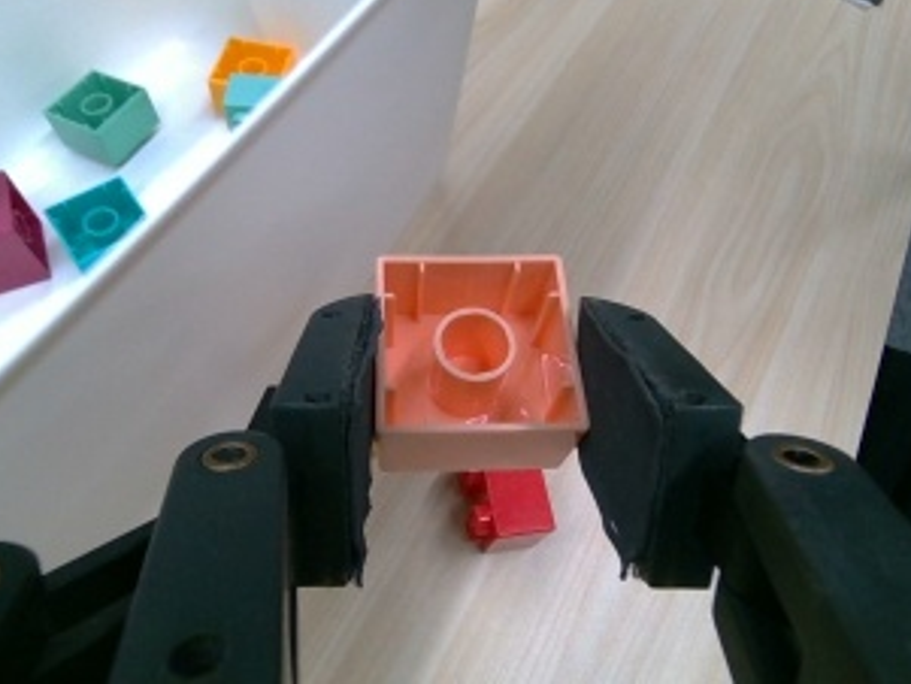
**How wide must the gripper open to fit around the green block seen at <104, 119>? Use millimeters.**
I'd estimate 38 mm.

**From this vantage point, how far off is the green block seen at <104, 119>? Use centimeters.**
28.1 cm from the camera.

